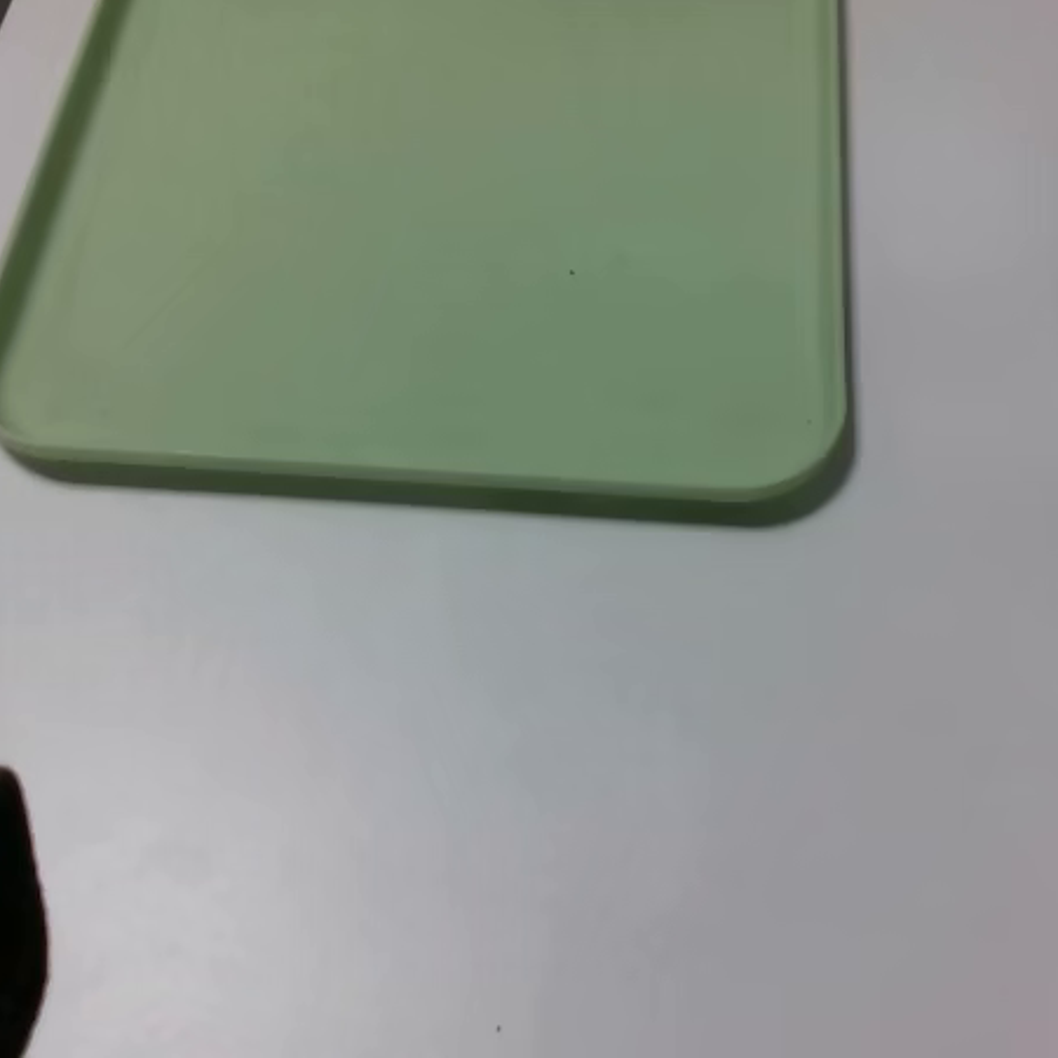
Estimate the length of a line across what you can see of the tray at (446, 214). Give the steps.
True size ~ 27.2 cm
Opposite edges: (17, 228), (845, 228)
Apparent size = 845 - 17 = 828 px
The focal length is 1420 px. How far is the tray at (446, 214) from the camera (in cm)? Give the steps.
Depth = focal length * true size / apparent size = 1420 * 27.2 / 828 = 46.6 cm
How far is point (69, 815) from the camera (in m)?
0.37
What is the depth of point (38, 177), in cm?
48.4
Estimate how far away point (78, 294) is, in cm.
46.6
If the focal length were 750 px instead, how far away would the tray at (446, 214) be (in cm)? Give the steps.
Depth = focal length * true size / apparent size = 750 * 27.2 / 828 = 24.6 cm
